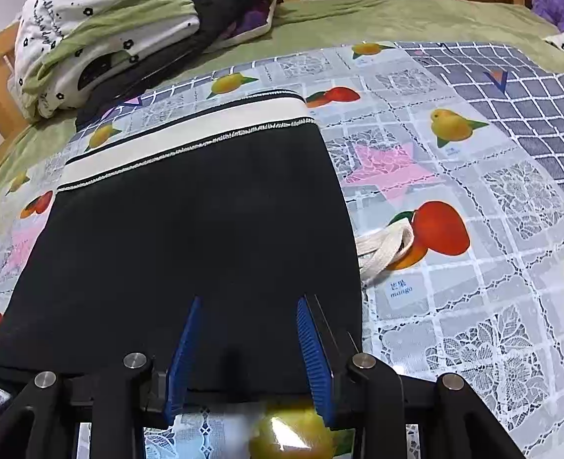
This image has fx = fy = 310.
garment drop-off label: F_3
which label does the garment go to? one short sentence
The garment goes to F_3.
Depth estimate for the spot at pixel (51, 22), please. Use mm. Return JSON.
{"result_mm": 459}
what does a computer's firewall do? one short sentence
It filters network traffic to block unwanted connections.
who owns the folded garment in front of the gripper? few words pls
Can't tell from a photo.
Where along the depth axis is the rolled white-and-green quilt near (99, 21), counting from the camera? Use mm. Return JSON.
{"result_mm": 469}
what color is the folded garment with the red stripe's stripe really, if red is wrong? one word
White
I'm trying to figure out how much farther back the waistband near (193, 135) is than the white drawstring near (384, 249). Any idea? Use mm. Return JSON.
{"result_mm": 57}
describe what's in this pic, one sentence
A gripper with blue pads is over a folded dark garment lying on a fruit-patterned sheet, with bundled fabric in the background.
What's the z-distance of the pants near (188, 235) from the camera? Use mm. Return JSON.
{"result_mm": 211}
